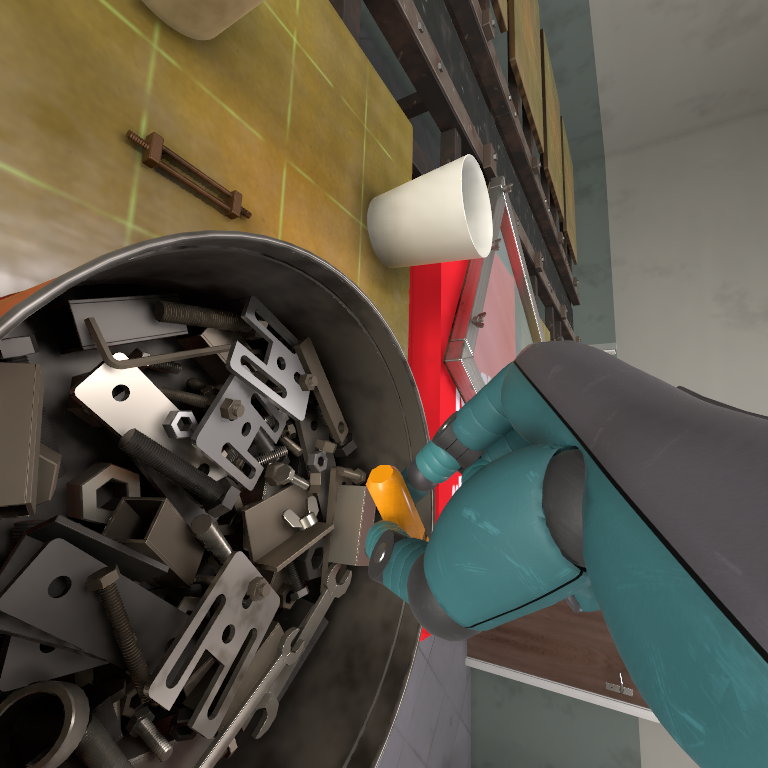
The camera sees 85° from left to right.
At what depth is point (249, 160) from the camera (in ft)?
0.919

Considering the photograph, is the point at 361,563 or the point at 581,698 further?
the point at 581,698

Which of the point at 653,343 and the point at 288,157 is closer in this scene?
the point at 288,157

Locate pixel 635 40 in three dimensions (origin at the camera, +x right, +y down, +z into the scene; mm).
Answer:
(1428, -1950, 2368)

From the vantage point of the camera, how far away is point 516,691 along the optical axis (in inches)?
118.84

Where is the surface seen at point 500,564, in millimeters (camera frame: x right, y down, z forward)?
(23, 35, 81)

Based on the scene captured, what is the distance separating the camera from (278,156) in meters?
0.304

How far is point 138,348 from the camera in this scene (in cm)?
20.0

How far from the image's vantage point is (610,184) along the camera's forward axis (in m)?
3.230

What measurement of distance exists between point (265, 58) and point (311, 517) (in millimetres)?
319

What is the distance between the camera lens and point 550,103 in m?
1.650

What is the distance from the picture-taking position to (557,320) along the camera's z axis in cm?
166.6

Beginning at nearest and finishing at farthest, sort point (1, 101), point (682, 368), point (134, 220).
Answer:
point (1, 101), point (134, 220), point (682, 368)

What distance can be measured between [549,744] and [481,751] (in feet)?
1.714

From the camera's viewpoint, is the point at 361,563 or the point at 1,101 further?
the point at 361,563

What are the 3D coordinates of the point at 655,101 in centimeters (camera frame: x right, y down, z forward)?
(180.0, -187.3, 276.6)

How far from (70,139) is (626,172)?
389.9 cm

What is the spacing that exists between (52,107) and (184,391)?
0.454ft

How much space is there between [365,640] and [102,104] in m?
0.323

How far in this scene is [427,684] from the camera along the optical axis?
8.409 ft

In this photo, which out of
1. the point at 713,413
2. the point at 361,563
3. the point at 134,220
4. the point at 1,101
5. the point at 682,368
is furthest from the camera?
the point at 682,368

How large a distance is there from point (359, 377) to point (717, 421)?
0.729 ft

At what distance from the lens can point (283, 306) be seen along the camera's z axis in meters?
0.237
